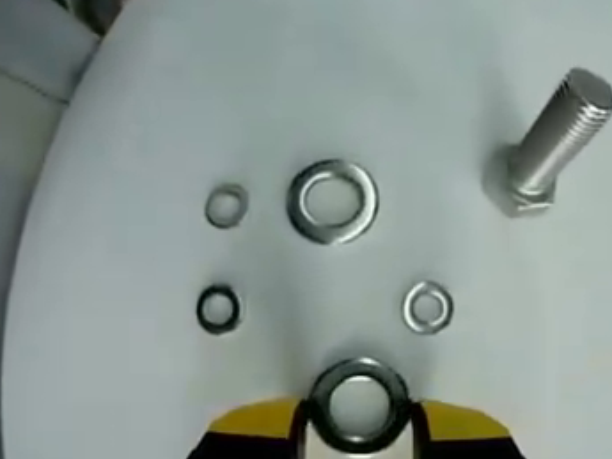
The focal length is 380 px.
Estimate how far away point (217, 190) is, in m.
0.148
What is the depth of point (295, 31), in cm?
18.1
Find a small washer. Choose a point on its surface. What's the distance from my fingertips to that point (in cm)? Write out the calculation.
Where the fingertips would meet: at (353, 412), depth ≈ 12.5 cm
Small washer: at (424, 289), depth ≈ 13.2 cm
Ahead = object depth - fingertip depth = 13.2 - 12.5 = 0.7 cm
Right of the fingertips ≈ 2.6 cm
Down from the fingertips ≈ -4.4 cm
Distance = √(ahead² + right² + down²) = √(0.7² + 2.6² + (-4.4)²) = 5.2 cm
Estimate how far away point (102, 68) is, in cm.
18.3
